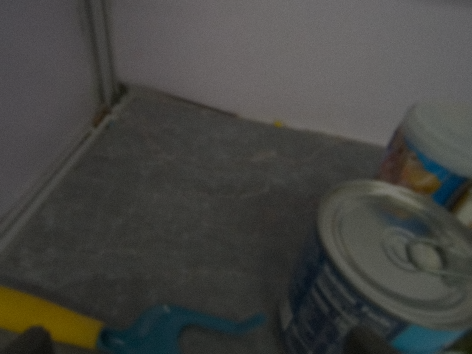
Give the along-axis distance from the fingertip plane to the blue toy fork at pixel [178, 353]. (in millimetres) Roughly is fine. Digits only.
78
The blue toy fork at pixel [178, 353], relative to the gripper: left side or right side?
left
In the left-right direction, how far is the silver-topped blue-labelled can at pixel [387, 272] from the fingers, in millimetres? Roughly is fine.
97 right
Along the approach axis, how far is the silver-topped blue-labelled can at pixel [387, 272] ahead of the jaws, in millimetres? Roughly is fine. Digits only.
53
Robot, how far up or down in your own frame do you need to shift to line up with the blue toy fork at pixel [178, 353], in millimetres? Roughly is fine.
122 down
